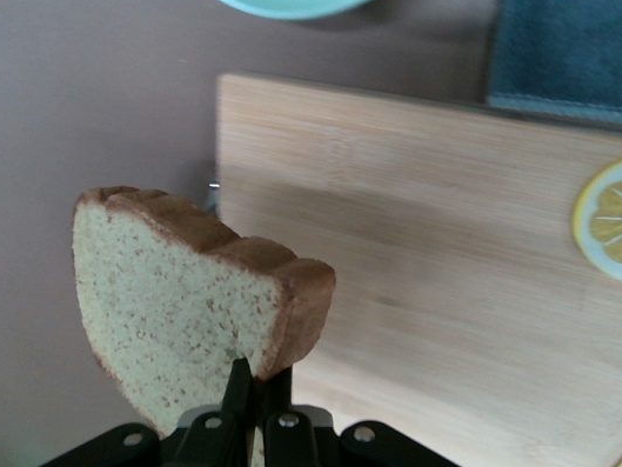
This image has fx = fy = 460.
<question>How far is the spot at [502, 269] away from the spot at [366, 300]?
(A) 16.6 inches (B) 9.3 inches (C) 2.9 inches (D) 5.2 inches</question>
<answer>C</answer>
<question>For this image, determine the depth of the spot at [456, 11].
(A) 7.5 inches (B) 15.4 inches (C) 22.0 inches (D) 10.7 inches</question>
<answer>A</answer>
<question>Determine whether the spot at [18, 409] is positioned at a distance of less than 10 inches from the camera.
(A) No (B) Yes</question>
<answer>A</answer>
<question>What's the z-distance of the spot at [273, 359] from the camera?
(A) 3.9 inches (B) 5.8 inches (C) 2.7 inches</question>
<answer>B</answer>
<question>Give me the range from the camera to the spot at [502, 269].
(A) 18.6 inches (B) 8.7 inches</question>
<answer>B</answer>
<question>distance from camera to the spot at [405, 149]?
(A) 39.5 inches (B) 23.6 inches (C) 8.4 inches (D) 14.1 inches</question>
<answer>C</answer>
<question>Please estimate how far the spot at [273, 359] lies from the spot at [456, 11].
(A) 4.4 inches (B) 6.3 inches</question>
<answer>B</answer>
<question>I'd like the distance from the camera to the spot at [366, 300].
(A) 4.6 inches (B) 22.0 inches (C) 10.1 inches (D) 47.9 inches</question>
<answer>C</answer>
